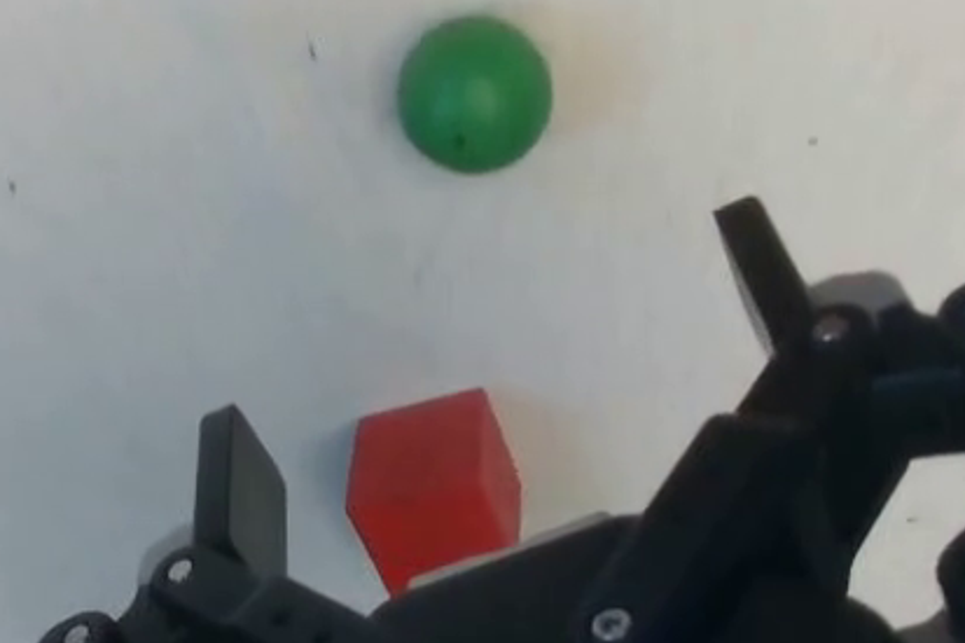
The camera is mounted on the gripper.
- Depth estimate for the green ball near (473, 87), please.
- Approx. 39.0cm.
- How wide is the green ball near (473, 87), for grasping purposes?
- Approx. 4.2cm.
